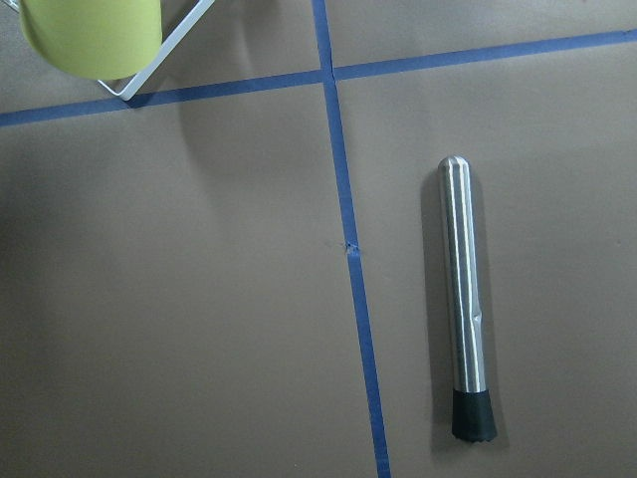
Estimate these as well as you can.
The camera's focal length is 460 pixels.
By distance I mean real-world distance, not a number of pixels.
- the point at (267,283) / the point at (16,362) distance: 20.0 centimeters
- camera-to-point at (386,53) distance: 35.5 centimeters
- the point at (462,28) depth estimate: 35.6 centimeters
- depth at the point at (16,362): 35.0 centimeters
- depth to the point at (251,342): 35.5 centimeters
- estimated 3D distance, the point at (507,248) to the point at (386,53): 17.7 centimeters
